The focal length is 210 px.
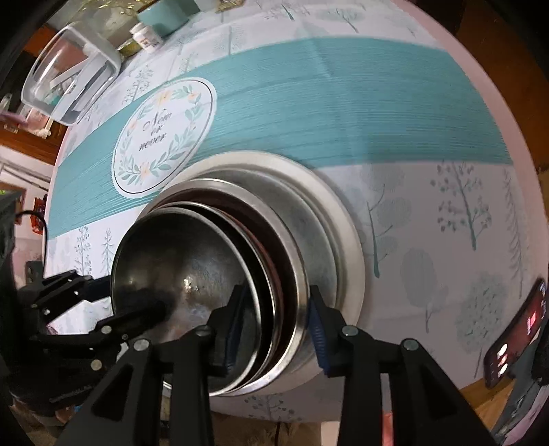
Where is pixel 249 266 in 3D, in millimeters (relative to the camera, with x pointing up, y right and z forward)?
(-14, -12, 93)

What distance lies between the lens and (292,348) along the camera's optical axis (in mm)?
106

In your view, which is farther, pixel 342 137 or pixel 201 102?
pixel 201 102

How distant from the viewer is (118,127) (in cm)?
26.3

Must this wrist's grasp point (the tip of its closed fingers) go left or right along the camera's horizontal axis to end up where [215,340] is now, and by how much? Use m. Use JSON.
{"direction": "left", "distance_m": 0.024}

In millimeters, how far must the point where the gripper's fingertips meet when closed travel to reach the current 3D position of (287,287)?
25

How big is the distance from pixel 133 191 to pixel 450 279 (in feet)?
1.222

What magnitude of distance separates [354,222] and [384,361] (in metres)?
0.124

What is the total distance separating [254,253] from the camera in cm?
9.9

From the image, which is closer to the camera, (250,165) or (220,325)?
(220,325)

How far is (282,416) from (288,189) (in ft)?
0.728

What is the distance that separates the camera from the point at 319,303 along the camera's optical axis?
3.91 inches

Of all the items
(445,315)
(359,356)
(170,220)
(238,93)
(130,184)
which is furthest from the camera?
(130,184)

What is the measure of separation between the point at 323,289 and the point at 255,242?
0.069 metres

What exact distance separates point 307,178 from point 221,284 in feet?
0.339

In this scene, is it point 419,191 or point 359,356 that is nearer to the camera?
point 359,356

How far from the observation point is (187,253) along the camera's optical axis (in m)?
0.136

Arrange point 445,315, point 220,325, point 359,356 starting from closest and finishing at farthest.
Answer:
point 359,356
point 220,325
point 445,315

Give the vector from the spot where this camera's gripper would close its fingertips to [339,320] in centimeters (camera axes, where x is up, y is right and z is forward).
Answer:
(-0.1, 2.8, -4.3)

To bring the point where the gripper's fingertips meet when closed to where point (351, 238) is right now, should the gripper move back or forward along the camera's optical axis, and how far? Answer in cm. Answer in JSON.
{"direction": "forward", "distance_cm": 2.4}

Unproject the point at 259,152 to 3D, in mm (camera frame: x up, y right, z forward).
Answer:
(73, -14, 172)

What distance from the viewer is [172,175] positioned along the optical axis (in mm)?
214

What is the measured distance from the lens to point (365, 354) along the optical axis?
0.062m

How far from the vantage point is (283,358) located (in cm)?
10.5

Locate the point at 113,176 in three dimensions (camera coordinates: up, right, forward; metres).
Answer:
(0.094, -0.251, 0.245)

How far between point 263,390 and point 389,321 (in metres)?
0.127

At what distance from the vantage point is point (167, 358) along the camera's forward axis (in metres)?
0.062
